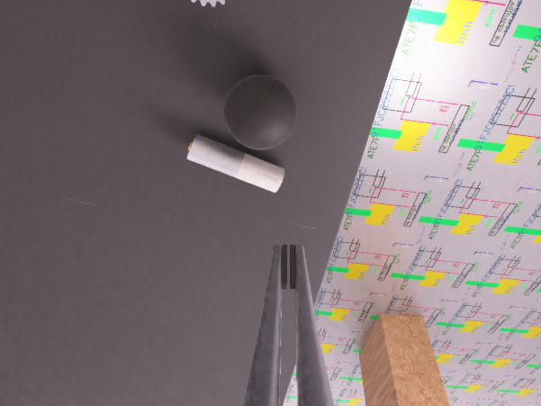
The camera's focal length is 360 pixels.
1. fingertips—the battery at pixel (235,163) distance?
~11 centimeters
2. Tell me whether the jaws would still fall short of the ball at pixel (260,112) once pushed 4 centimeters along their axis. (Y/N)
Y
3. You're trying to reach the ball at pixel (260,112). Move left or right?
left
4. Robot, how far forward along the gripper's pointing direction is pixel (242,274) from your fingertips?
~12 centimeters
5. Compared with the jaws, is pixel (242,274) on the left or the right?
left
